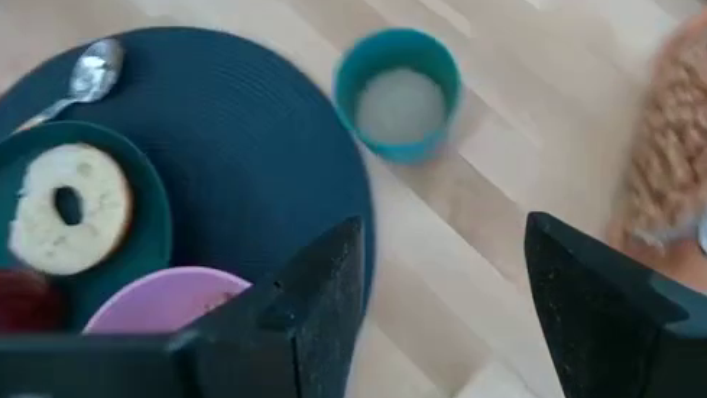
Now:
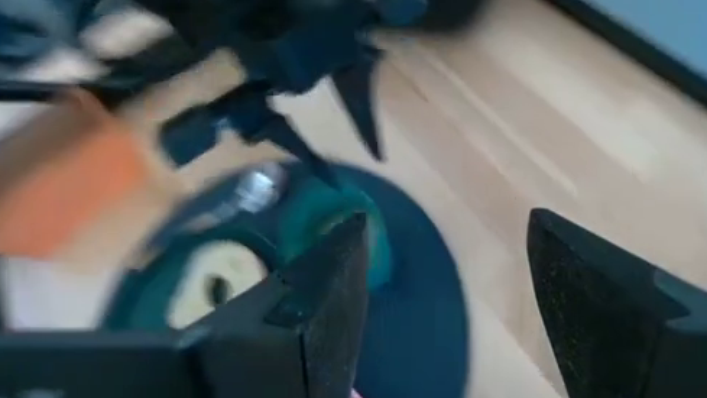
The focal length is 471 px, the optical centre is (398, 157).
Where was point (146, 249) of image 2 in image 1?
out of view
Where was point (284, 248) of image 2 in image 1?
[143, 141]
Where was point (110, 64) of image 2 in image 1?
out of view
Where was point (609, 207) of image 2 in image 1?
[509, 45]
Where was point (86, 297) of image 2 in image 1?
out of view
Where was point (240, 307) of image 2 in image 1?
on the gripper
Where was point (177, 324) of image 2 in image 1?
[25, 250]
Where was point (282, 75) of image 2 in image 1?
moved
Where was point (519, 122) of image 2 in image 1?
out of view
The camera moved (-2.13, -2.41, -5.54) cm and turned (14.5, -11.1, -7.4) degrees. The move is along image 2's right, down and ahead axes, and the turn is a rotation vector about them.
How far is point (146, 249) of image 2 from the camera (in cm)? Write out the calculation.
Match in image 1: out of view, so can't triangulate
Depth by eye ≈ 50.5 cm
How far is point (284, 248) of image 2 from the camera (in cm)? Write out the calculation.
Match in image 1: (143, 141)
Lens distortion: small
With the camera's turn undone = (143, 141) rotated by (-14.5, 11.1, 7.4) degrees = (245, 233)
Disparity in x = 245 − 284 = -39 px
Pixels from centre = 245 − 398 = -153 px
Depth = (focal length × move right − pixels from centre × move ahead) ÷ disparity = (471 × (-2.13) − (-153) × (-5.54)) ÷ (-39) = (-1003.23 − 847.62) ÷ (-39) = -1850.85 ÷ (-39) = 47.5 cm
